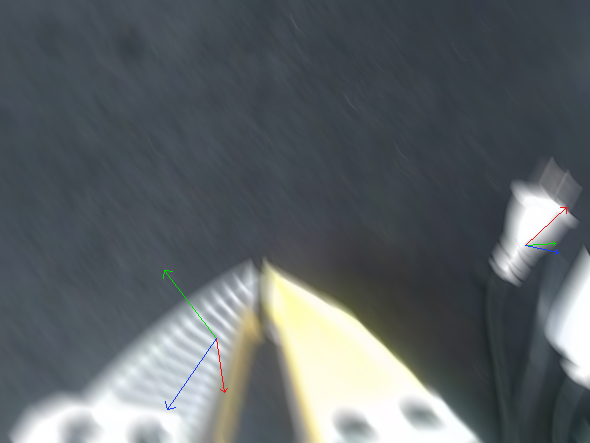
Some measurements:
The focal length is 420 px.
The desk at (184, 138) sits 18 cm from the camera.
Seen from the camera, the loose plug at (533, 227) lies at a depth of 18 cm.
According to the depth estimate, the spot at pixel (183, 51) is 19 cm from the camera.
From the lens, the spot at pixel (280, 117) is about 19 cm away.
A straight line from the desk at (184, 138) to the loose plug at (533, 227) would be 16 cm long.
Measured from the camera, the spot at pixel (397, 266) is 18 cm away.
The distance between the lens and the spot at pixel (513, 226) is 18 cm.
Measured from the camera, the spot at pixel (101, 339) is 17 cm away.
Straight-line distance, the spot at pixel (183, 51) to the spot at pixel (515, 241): 17 cm.
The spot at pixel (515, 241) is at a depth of 18 cm.
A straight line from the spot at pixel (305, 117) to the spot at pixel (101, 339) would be 13 cm long.
